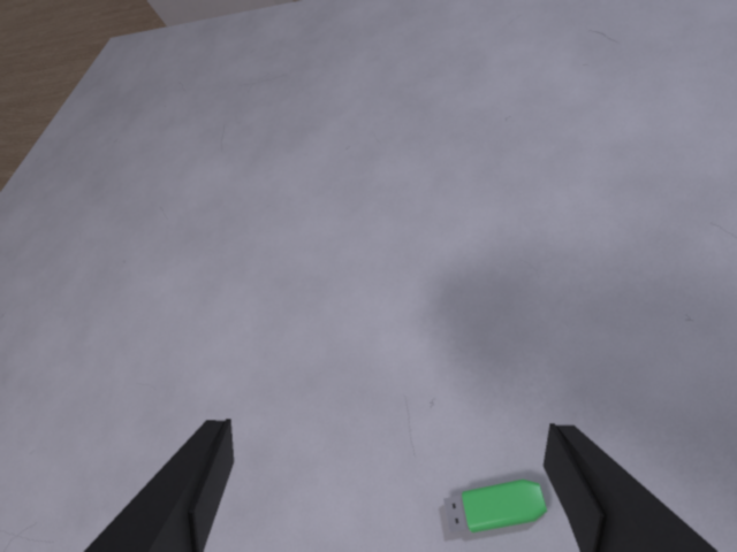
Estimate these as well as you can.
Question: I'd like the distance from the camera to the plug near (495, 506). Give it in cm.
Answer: About 22.8 cm.

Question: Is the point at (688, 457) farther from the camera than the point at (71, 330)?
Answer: No.

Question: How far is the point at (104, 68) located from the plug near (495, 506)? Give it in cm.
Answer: About 64.6 cm.

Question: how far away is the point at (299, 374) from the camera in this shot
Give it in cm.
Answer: About 31.1 cm.

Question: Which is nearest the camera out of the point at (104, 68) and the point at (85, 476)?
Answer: The point at (85, 476).

